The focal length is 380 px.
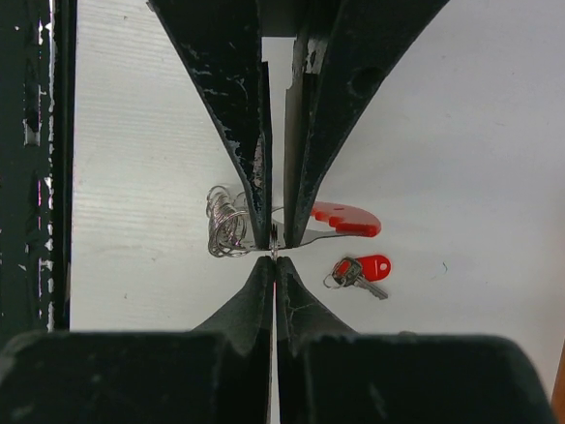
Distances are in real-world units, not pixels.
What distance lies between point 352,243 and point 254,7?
0.257 meters

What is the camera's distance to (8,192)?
281mm

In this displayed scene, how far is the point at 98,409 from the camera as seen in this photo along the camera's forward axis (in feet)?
0.096

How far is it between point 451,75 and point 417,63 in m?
0.028

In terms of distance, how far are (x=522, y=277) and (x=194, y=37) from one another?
1.145 ft

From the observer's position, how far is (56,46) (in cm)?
26.6

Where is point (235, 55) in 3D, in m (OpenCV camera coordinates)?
(-0.010, -0.032, 0.078)

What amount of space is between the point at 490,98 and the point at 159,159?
0.851ft

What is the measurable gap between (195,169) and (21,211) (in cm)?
13.7

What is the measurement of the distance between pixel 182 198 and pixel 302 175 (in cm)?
19.6

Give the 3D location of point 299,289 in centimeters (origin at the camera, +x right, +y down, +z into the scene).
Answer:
(0.5, 2.2, 10.6)

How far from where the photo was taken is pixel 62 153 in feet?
0.918

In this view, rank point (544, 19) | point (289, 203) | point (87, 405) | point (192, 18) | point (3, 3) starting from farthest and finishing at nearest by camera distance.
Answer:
point (544, 19), point (3, 3), point (289, 203), point (192, 18), point (87, 405)

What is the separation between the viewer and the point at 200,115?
281mm

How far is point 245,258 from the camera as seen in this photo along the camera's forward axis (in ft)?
0.997

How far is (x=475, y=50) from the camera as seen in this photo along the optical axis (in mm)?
286

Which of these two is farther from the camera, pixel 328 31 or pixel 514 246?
pixel 514 246

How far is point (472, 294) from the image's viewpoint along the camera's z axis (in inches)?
12.74

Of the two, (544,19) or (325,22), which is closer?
(325,22)

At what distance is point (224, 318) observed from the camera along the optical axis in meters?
0.085

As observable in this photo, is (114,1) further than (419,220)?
No

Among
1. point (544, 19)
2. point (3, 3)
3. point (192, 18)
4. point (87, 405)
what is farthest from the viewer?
point (544, 19)

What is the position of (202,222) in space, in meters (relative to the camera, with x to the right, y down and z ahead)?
(-0.063, 0.008, 0.296)
